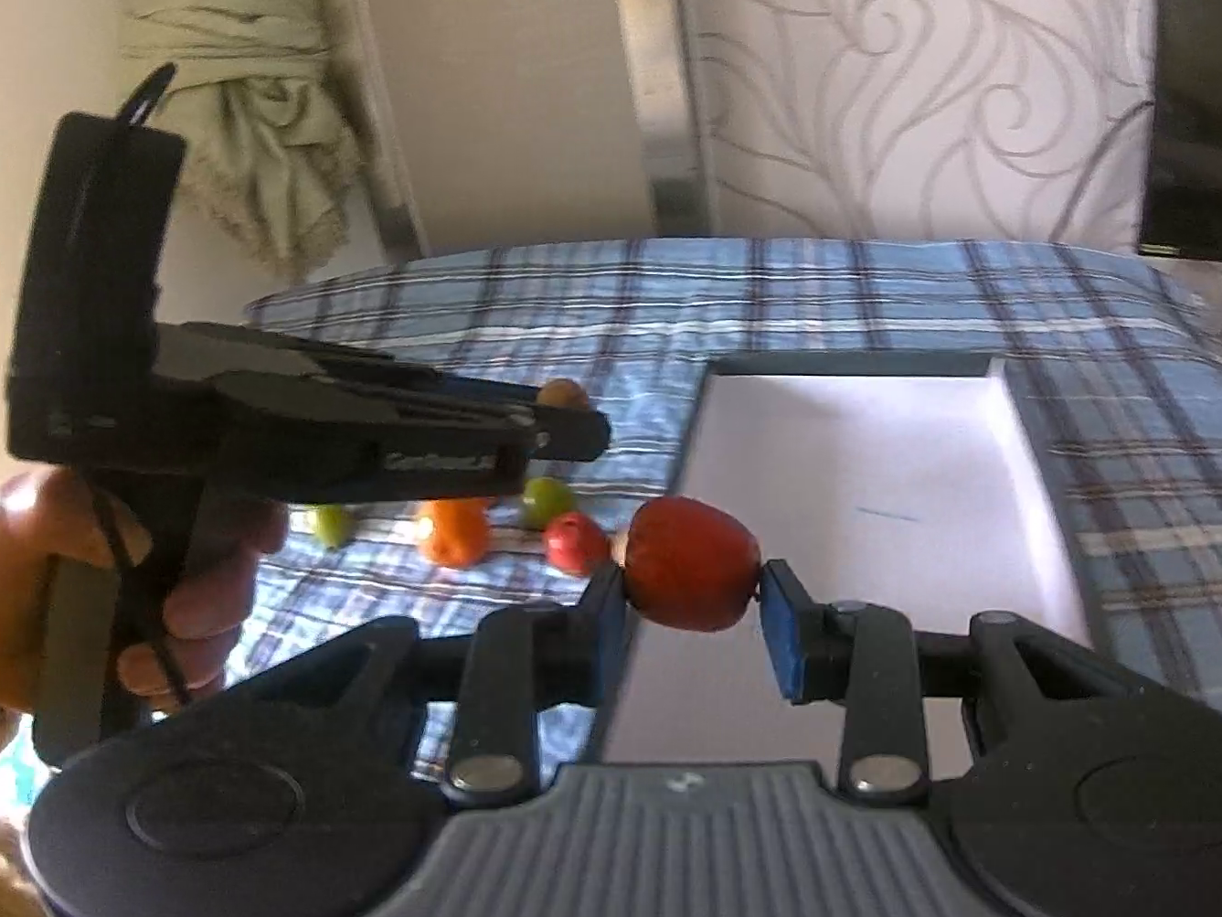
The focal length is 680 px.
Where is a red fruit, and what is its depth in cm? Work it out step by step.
Pixel: (695, 561)
Edges: (683, 628), (700, 502)
Apparent size = sqrt((700 - 683)**2 + (628 - 502)**2) = 127 px
Real size ~ 2.7 cm
Distance from the camera = focal length * real size / apparent size = 680 * 2.7 / 127 = 14.5 cm
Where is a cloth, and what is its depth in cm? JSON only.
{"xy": [222, 0], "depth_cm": 45.4}
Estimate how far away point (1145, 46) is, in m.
0.511
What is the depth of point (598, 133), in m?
0.638
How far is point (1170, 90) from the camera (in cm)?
46.5
